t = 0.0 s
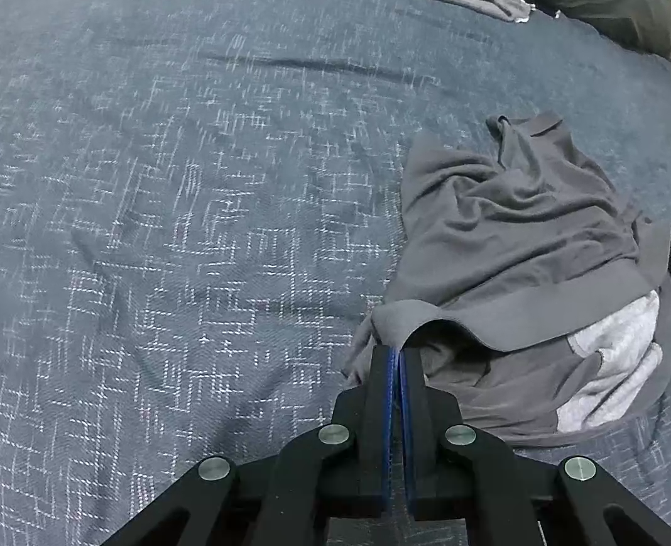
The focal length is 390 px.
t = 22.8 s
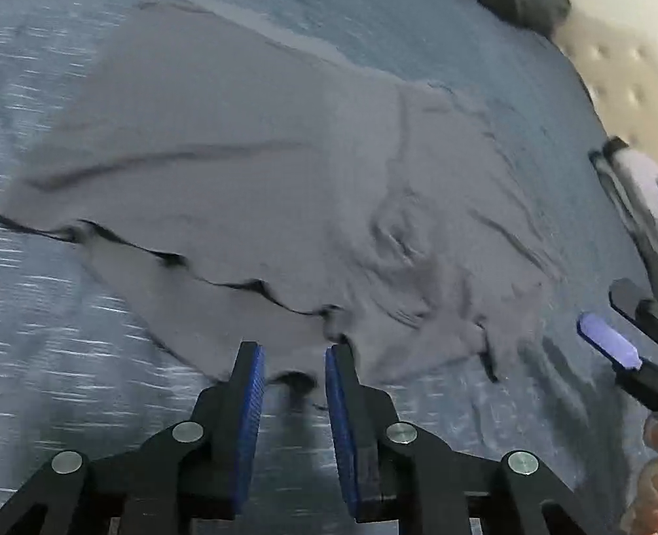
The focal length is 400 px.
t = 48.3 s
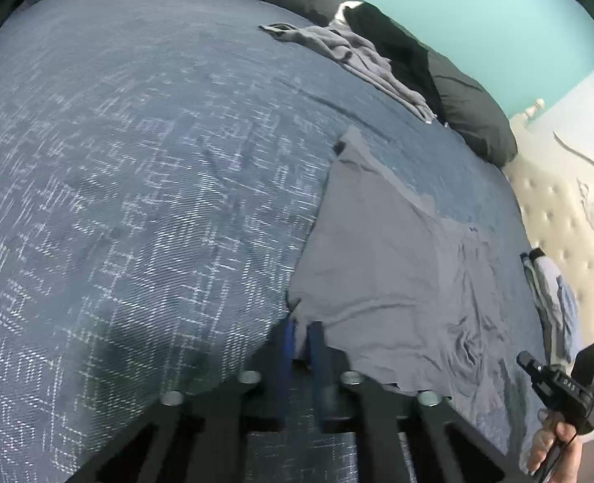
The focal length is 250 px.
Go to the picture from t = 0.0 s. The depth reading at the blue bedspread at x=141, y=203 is 173 mm.
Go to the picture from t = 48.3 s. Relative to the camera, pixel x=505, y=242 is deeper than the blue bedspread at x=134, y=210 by 393 mm.
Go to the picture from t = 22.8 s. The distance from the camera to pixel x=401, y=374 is 194 mm.
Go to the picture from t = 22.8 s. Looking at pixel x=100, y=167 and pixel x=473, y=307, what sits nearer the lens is pixel x=100, y=167.
